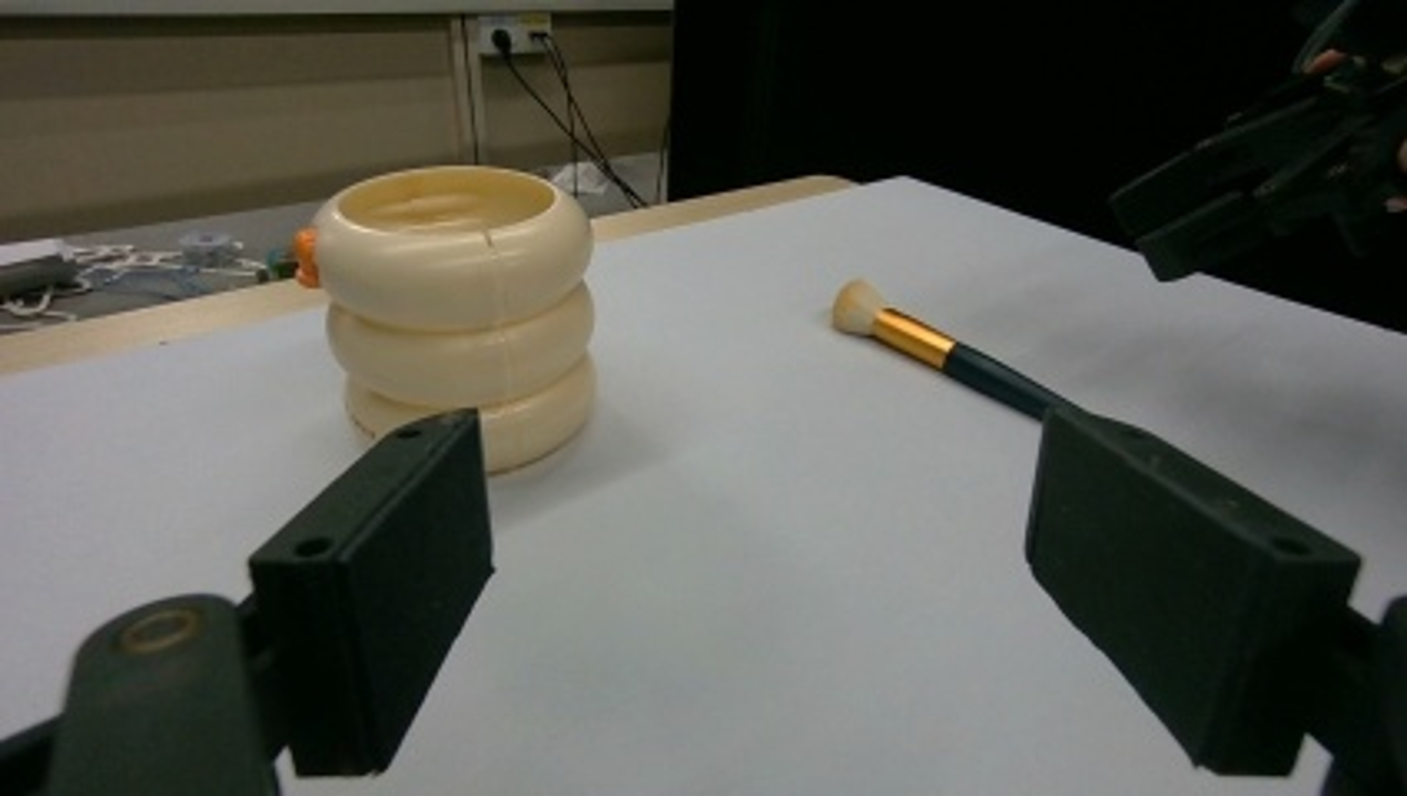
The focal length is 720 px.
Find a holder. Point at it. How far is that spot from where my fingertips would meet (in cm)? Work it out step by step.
Where the fingertips would meet: pixel (768, 438), depth ≈ 11.2 cm
Holder: pixel (456, 306), depth ≈ 23.5 cm
Ahead = object depth - fingertip depth = 23.5 - 11.2 = 12.3 cm
Right of the fingertips ≈ -9.0 cm
Down from the fingertips ≈ -3.6 cm
Straight-line distance = sqrt(ahead^2 + right^2 + down^2) = sqrt(12.3^2 + (-9.0)^2 + (-3.6)^2) = 15.7 cm
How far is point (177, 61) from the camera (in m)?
1.117
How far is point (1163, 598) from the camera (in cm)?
7.5
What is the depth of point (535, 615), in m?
0.229
